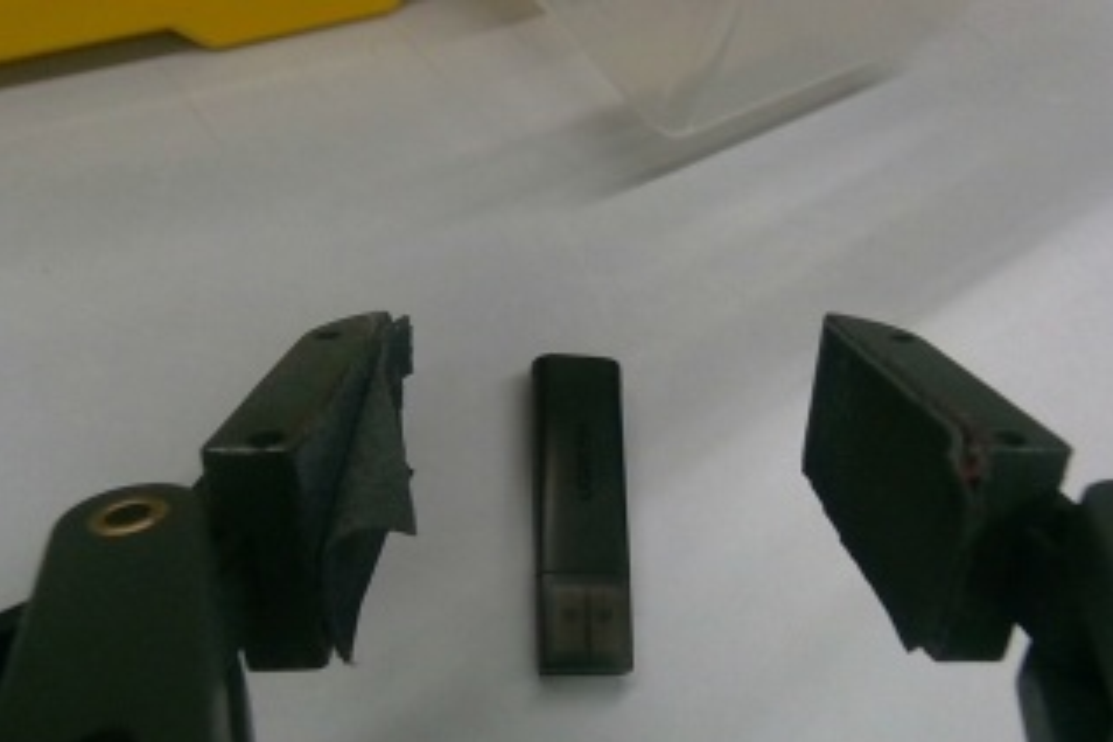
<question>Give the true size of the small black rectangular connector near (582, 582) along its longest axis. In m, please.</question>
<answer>approx. 0.061 metres</answer>
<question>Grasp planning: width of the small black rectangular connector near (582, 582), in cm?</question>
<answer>approx. 1.6 centimetres</answer>
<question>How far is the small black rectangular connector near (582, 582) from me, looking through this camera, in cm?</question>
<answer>approx. 13.4 centimetres</answer>
